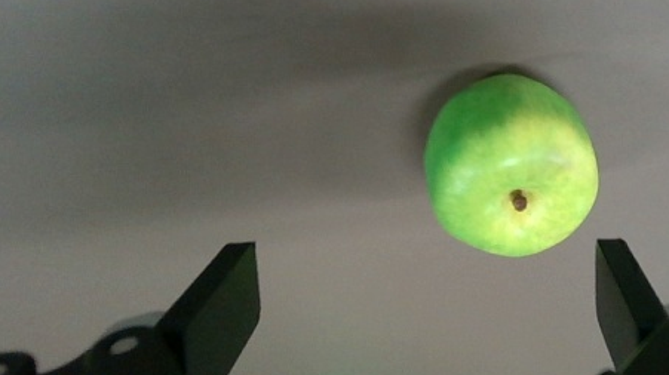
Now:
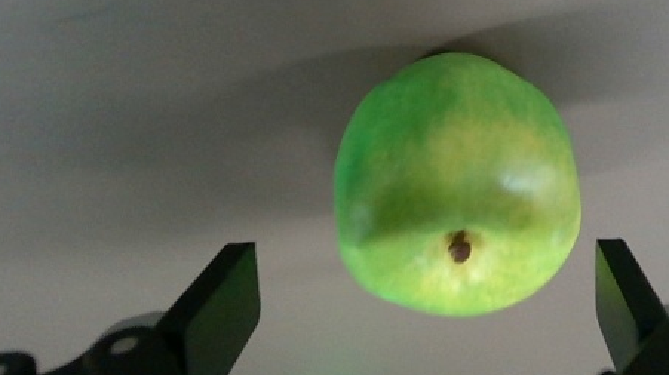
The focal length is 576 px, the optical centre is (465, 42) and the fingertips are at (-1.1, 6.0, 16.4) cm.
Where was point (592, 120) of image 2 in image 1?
[606, 125]
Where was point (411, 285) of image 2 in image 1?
[485, 227]
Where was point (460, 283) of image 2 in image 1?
[518, 227]
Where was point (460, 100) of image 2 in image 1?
[523, 101]
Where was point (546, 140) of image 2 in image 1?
[578, 130]
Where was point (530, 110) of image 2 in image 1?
[566, 110]
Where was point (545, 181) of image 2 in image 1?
[578, 156]
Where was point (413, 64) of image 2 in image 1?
[481, 80]
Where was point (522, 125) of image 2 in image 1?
[563, 119]
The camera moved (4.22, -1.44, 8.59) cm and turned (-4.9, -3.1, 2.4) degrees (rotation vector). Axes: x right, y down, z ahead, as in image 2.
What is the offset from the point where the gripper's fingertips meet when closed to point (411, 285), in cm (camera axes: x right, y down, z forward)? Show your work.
Match in image 1: (485, 227)
Lens distortion: small
With the camera's turn undone = (485, 227) rotated by (4.9, 3.1, -2.4) degrees = (522, 173)
Shift in y = 173 − 285 = -112 px
Pixels from centre = 173 − 42 = 131 px
Depth = (focal length × move down − pixels from centre × move ahead) / shift = (576 × (-1.44) − 131 × 8.59) / (-112) = (-829.44 − 1125.29) / (-112) = -1954.73 / (-112) = 17.5 cm
Right of the camera = (x − centre x) × depth / focal length = (411 − 465) × 17.5 / 576 = -1.6 cm
Down from the camera = (y − centre y) × depth / focal length = (285 − 42) × 17.5 / 576 = 7.4 cm
Offset = (right, down, depth) − fingertips = (-1.6, 7.4, 17.5) − (-1.1, 6.0, 16.4) = (-0.5, 1.4, 1.1) cm
Between the fingers? maybe
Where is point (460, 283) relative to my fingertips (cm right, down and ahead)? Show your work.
Match in image 1: (518, 227)
Lens distortion: small
With the camera's turn undone = (518, 227) rotated by (4.9, 3.1, -2.4) degrees = (555, 172)
Shift in y = 172 − 283 = -111 px
Pixels from centre = 172 − 42 = 130 px
Depth = (focal length × move down − pixels from centre × move ahead) / shift = (576 × (-1.44) − 130 × 8.59) / (-111) = (-829.44 − 1116.7) / (-111) = -1946.14 / (-111) = 17.5 cm
Right of the camera = (x − centre x) × depth / focal length = (460 − 465) × 17.5 / 576 = -0.2 cm
Down from the camera = (y − centre y) × depth / focal length = (283 − 42) × 17.5 / 576 = 7.3 cm
Offset = (right, down, depth) − fingertips = (-0.2, 7.3, 17.5) − (-1.1, 6.0, 16.4) = (0.9, 1.3, 1.1) cm
Between the fingers? maybe
